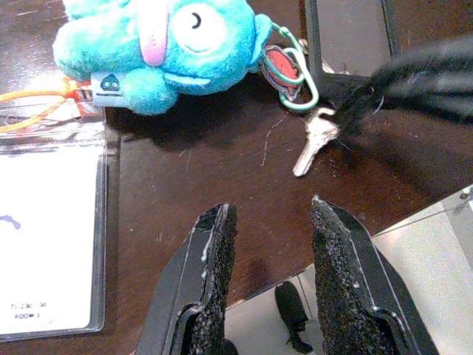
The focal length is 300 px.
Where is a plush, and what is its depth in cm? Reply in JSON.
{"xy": [159, 45], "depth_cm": 13.1}
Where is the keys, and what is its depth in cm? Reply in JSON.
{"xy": [313, 140], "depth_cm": 17.3}
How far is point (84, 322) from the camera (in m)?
0.129
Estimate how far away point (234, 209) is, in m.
0.110
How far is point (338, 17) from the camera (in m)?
0.196
